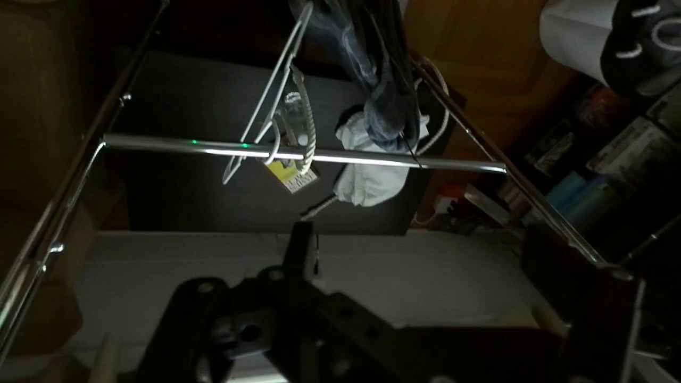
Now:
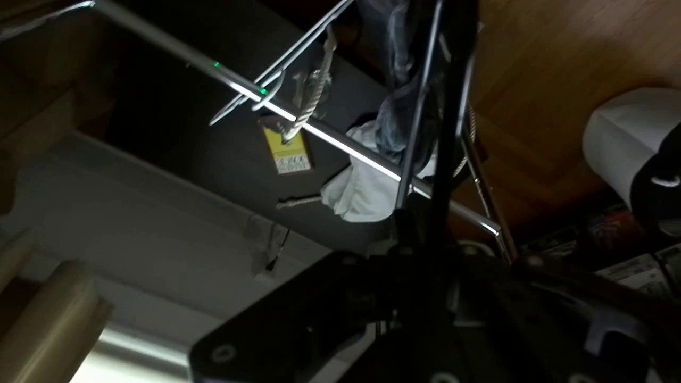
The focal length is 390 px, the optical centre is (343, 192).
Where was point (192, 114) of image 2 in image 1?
[196, 175]
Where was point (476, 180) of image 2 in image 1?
[467, 130]
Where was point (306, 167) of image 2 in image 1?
[313, 177]
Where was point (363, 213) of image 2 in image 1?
[379, 194]
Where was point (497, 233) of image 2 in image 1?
[504, 169]
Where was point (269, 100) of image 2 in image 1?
[276, 152]
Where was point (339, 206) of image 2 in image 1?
[355, 197]
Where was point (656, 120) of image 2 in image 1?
[600, 1]
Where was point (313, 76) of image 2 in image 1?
[287, 102]
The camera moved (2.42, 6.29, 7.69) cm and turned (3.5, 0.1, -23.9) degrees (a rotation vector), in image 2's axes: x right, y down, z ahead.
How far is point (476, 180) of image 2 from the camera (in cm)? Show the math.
Match in image 1: (467, 130)
Lens distortion: small
Without the rotation = (467, 130) rotated by (-3.5, -0.1, 23.9) degrees = (475, 209)
Disparity in y = 209 - 180 = 29 px
Pixels from centre = 209 - 192 = 17 px
Depth = (focal length * move down - pixels from centre * move ahead) / disparity = (390 * 6.29 - 17 * 7.69) / 29 = (2453.1 - 130.73) / 29 = 2322.37 / 29 = 80.1 cm
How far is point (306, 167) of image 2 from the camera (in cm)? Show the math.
Match in image 1: (313, 177)
Lens distortion: small
Without the rotation = (313, 177) rotated by (-3.5, -0.1, 23.9) degrees = (316, 189)
Disparity in y = 189 - 167 = 22 px
Pixels from centre = 189 - 192 = -3 px
Depth = (focal length * move down - pixels from centre * move ahead) / disparity = (390 * 6.29 - (-3) * 7.69) / 22 = (2453.1 - (-23.07)) / 22 = 2476.17 / 22 = 112.6 cm
